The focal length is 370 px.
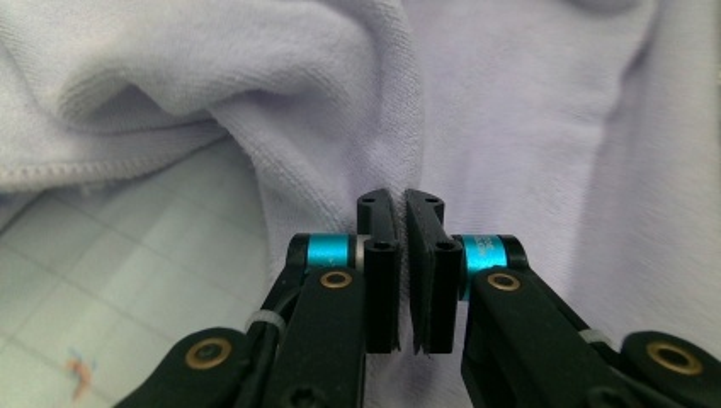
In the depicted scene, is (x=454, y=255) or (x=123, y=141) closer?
(x=454, y=255)

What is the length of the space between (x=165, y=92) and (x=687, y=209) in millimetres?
177

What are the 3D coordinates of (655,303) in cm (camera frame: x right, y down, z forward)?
(9.7, 3.3, 12.1)

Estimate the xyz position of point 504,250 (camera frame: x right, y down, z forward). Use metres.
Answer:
(0.032, 0.010, 0.082)

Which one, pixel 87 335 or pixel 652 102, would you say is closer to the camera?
pixel 87 335

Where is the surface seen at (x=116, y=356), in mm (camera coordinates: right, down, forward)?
(-71, 44, 106)

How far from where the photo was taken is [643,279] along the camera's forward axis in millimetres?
124

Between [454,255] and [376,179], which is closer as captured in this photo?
[454,255]

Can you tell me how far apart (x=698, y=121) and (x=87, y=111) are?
0.719 feet

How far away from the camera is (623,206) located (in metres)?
0.135

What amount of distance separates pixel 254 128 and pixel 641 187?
5.57 inches

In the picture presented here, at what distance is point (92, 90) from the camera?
9.4 cm

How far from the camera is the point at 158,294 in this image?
11.3cm

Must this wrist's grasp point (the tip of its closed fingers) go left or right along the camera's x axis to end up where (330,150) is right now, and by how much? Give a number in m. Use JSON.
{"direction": "left", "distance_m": 0.019}

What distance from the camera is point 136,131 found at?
110mm

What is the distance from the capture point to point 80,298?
0.112 meters

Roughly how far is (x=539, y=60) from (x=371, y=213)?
0.123 metres

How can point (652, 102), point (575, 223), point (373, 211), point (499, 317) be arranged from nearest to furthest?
1. point (499, 317)
2. point (373, 211)
3. point (575, 223)
4. point (652, 102)

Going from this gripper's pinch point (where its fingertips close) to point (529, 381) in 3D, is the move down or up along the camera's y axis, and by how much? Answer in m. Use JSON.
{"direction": "down", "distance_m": 0.017}

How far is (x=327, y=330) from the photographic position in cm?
5.9

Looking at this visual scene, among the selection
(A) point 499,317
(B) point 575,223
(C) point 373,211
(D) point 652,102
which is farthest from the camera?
(D) point 652,102

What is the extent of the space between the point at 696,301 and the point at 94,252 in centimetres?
19.4

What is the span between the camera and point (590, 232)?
0.427 ft

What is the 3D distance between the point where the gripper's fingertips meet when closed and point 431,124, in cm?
5.3

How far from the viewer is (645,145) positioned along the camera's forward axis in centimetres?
14.7

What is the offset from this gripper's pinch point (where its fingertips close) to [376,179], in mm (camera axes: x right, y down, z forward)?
(-5, -15, 0)

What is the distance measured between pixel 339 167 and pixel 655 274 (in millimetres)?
113
